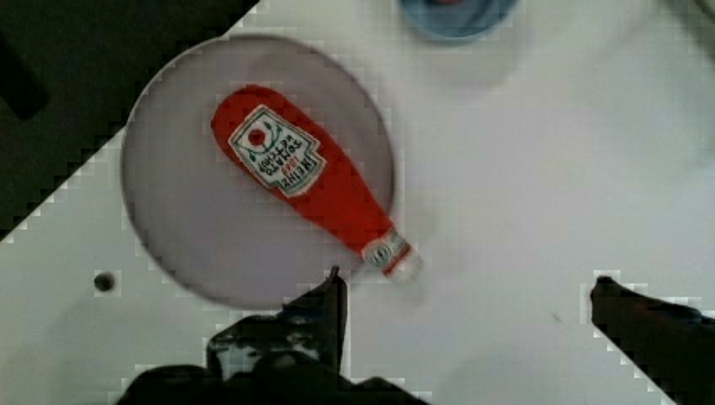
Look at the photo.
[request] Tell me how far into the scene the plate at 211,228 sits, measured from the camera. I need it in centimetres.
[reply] Approximately 44.4 cm
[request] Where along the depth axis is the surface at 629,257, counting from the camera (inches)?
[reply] Approximately 18.5 in
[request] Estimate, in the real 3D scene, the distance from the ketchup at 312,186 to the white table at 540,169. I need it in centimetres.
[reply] Approximately 20.5 cm
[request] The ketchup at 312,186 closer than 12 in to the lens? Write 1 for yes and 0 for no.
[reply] 0
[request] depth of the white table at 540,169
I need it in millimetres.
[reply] Approximately 466 mm
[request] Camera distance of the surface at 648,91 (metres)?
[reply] Approximately 0.477 m
